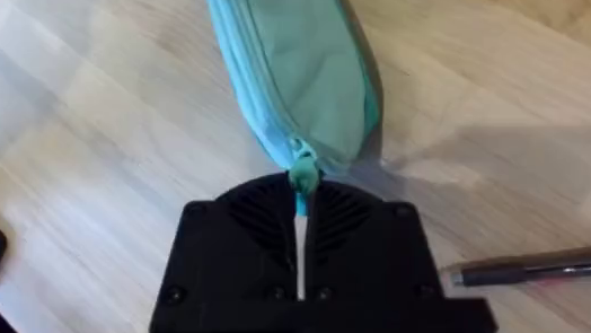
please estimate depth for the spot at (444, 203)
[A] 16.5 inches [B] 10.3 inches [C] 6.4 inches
B
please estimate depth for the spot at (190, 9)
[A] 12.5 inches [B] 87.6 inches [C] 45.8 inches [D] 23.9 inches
A
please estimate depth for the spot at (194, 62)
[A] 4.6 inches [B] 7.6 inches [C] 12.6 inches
C
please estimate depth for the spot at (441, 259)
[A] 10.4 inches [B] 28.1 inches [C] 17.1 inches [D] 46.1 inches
A
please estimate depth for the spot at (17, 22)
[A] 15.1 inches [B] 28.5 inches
A
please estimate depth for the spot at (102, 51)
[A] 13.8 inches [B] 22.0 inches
A
